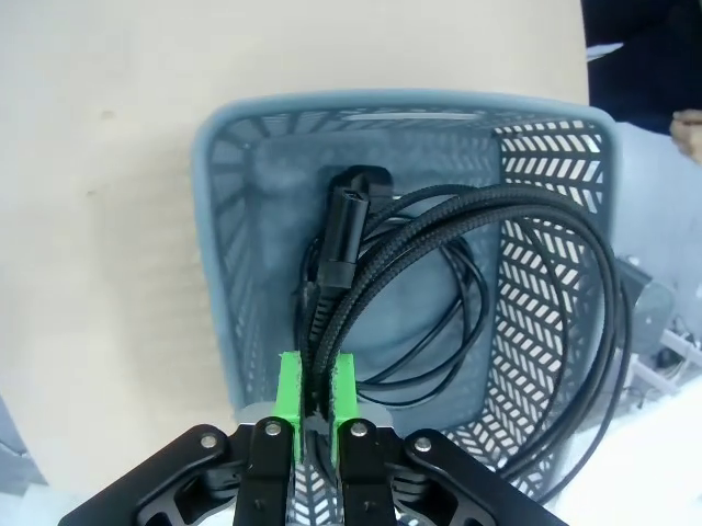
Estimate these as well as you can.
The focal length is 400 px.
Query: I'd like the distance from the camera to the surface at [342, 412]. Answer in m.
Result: roughly 0.110 m
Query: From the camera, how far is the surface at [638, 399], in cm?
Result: roughly 169.2 cm
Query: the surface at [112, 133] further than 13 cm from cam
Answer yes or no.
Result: yes
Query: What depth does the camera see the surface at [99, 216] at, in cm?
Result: roughly 25.5 cm
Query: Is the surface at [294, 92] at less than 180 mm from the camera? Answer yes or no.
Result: no
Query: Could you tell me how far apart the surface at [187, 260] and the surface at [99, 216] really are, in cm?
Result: roughly 7.8 cm
